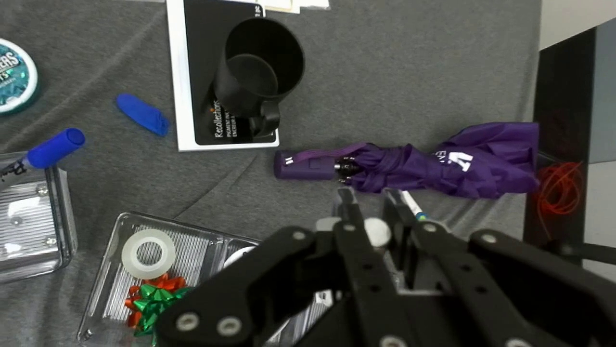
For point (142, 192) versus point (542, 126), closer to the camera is point (142, 192).
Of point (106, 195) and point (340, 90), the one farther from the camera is point (340, 90).
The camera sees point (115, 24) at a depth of 40.6 cm.
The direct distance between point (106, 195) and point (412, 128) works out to 42.5 cm.
